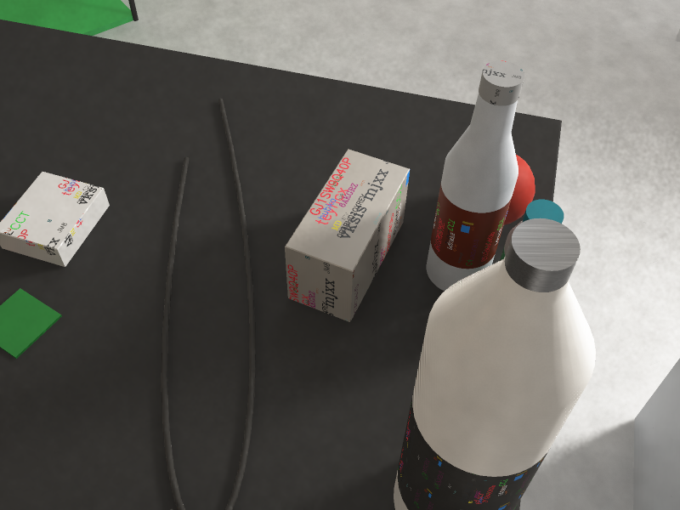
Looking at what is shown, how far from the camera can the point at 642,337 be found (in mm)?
1415

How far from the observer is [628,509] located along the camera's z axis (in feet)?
3.957

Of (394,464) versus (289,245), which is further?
(289,245)

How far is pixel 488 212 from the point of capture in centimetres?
59.8

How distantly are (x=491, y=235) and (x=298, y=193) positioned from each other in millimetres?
226

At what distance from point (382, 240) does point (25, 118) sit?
44.6 centimetres

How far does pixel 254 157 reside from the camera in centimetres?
79.6

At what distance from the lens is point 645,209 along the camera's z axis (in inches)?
63.85

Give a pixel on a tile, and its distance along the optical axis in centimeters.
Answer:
[24, 322], 65.7 centimeters

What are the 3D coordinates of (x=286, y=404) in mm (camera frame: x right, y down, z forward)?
(-45, 125, 614)

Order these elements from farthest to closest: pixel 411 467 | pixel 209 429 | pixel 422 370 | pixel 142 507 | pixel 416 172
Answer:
pixel 416 172, pixel 209 429, pixel 142 507, pixel 411 467, pixel 422 370

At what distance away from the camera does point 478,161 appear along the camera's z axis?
566 millimetres

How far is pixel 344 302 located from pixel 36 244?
29.3cm

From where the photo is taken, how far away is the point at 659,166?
1.707m

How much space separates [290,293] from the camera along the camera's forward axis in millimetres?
672

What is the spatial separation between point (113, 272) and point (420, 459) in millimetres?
376

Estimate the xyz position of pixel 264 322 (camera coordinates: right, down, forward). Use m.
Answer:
(-0.068, 0.061, 0.664)

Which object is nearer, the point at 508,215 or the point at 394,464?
the point at 394,464
